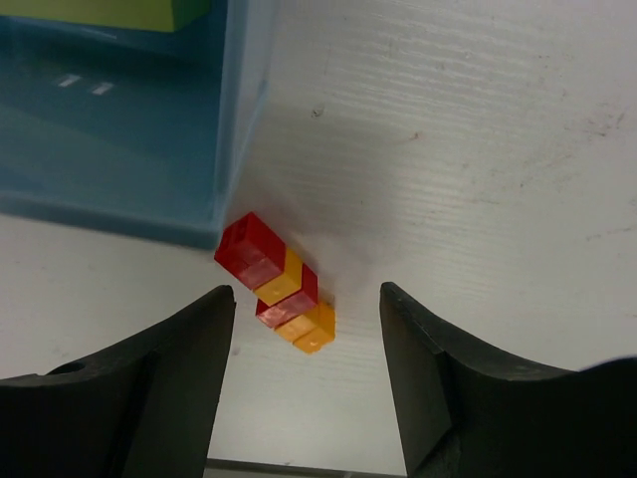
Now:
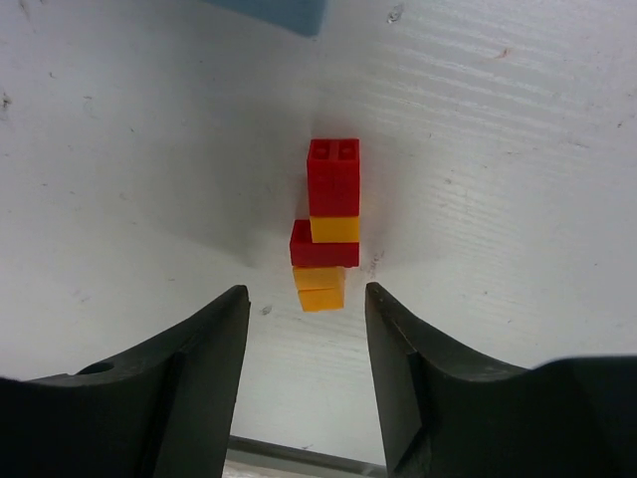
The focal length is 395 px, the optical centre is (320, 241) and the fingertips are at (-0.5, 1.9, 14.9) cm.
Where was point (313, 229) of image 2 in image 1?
[261, 297]
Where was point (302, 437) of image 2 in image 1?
[282, 454]
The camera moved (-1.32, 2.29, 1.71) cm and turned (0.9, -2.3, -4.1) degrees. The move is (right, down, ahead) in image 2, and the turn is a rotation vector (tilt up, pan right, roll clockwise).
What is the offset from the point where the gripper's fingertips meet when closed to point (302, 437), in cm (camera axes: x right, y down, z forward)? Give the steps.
Same point in image 1: (282, 454)
Lens distortion: small
Corrected for the turn = (282, 454) rotated by (-0.9, 2.3, 4.1) degrees = (282, 459)
Disparity in y = 459 - 437 = 22 px
Pixels from centre = 459 - 241 = 218 px
Depth = (focal length * move down - pixels from centre * move ahead) / disparity = (395 * 2.29 - 218 * 1.71) / 22 = (904.55 - 372.78) / 22 = 531.77 / 22 = 24.2 cm
Right of the camera = (x - centre x) * depth / focal length = (302 - 320) * 24.2 / 395 = -1.1 cm
Down from the camera = (y - centre y) * depth / focal length = (437 - 241) * 24.2 / 395 = 12.0 cm
Offset = (right, down, depth) - fingertips = (-1.1, 12.0, 24.2) - (-0.5, 1.9, 14.9) = (-0.6, 10.1, 9.3) cm
Between the fingers? no
